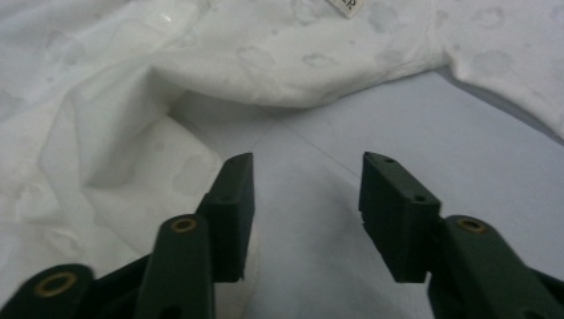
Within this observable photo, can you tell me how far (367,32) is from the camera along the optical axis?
14.7cm

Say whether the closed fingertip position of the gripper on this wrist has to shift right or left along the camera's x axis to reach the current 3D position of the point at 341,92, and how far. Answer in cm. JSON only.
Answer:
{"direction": "right", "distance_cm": 1.9}

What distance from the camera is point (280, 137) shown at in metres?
0.128

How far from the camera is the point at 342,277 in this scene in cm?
10.6

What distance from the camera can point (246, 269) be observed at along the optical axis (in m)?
0.108

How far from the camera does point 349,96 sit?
0.443ft

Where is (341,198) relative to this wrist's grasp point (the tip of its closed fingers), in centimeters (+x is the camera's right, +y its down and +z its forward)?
(1.5, 0.8, 0.5)

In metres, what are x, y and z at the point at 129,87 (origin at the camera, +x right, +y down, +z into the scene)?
(-0.056, -0.027, 0.106)

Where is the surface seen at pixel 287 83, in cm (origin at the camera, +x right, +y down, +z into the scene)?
(0.3, -3.3, 12.3)

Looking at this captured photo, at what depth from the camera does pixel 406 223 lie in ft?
0.230

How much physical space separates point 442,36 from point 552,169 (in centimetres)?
7.8

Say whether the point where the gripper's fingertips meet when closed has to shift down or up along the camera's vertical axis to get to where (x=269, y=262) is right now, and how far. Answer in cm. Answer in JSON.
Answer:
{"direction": "down", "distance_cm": 3.0}

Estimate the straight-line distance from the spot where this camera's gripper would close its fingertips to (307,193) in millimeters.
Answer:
8

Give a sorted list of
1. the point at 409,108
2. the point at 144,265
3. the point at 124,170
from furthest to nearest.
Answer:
the point at 409,108, the point at 124,170, the point at 144,265

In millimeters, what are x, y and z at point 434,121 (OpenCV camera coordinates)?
(69, -17, 129)

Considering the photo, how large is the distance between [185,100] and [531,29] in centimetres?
17.6

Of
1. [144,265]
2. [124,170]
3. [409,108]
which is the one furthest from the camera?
[409,108]

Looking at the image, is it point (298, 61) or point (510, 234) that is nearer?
point (510, 234)

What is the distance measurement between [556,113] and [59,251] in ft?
0.708

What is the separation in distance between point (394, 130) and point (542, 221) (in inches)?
2.60

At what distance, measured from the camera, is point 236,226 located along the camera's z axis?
7.0 centimetres

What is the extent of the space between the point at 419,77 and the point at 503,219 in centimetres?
7.1

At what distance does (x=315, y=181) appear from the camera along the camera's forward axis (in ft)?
0.394

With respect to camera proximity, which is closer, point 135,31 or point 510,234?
point 510,234

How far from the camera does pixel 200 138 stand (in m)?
0.126

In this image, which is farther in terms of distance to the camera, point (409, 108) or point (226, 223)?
point (409, 108)

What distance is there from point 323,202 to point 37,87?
0.145m
